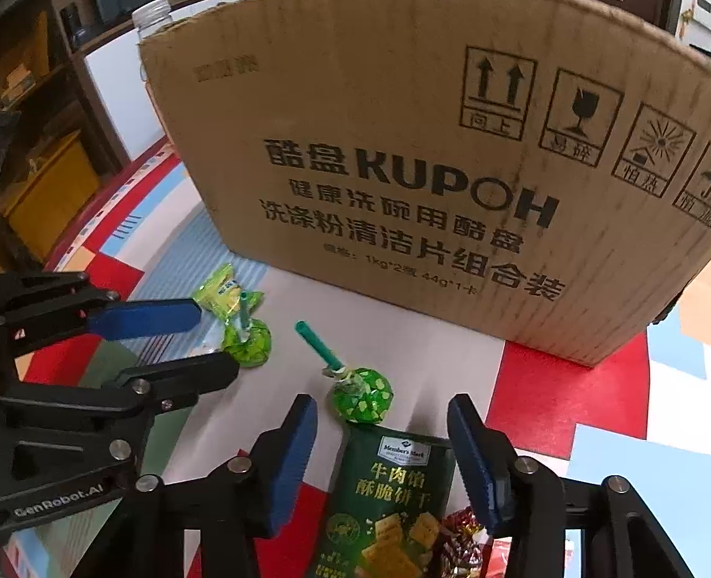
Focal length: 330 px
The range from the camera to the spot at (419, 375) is 148 millimetres.
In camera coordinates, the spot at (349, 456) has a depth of 123 millimetres.
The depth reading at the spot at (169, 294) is 199 millimetres.
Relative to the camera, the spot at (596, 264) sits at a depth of 85 millimetres.
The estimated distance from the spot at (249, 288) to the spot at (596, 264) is 176 millimetres.
